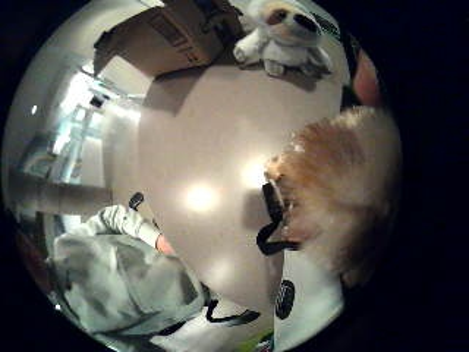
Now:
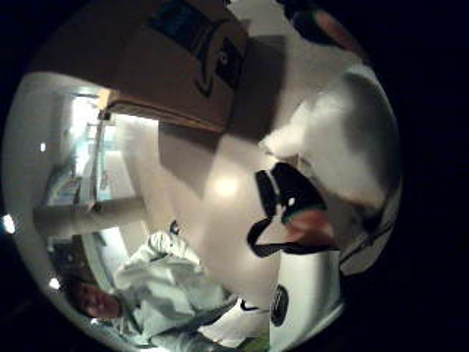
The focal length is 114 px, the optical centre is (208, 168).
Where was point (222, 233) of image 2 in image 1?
[188, 145]
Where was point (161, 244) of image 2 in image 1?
[114, 217]
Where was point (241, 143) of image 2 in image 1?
[221, 66]
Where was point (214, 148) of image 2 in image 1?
[199, 74]
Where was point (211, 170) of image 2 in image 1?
[191, 88]
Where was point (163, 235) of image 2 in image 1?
[119, 207]
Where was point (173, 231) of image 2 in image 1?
[132, 206]
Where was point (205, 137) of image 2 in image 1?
[193, 70]
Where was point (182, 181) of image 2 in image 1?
[159, 108]
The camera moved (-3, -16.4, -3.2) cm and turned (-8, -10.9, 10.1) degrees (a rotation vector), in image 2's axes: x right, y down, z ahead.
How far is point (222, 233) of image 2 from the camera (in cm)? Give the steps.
In image 1: (188, 145)
Lens distortion: too large to triangulate
Depth by eye ~ 18.0 cm
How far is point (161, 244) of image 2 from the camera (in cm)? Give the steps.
In image 1: (114, 217)
Lens distortion: too large to triangulate
Depth by eye ~ 42.6 cm
